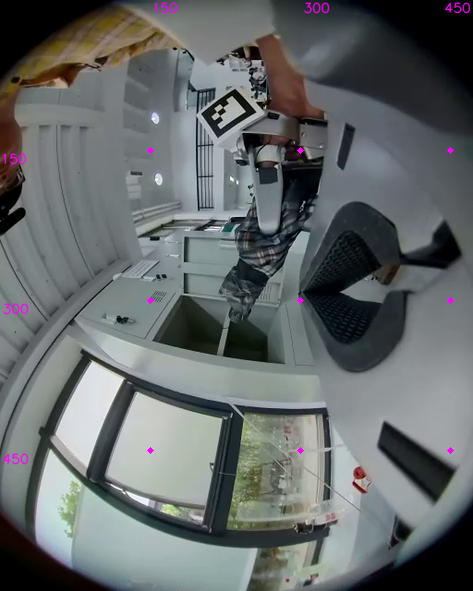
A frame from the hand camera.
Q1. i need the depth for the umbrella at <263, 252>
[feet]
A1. 0.6

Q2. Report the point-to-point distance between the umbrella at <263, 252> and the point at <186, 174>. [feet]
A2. 23.7

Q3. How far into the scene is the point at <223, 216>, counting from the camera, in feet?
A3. 17.4

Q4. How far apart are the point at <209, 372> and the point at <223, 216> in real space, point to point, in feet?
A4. 19.7

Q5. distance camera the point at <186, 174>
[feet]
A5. 15.8

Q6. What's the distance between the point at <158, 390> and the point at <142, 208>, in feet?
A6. 19.5

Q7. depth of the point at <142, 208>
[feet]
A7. 13.8

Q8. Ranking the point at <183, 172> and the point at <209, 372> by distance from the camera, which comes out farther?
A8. point at <183, 172>

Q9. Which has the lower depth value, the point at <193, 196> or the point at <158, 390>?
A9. point at <158, 390>

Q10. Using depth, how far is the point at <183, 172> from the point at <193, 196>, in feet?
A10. 3.9

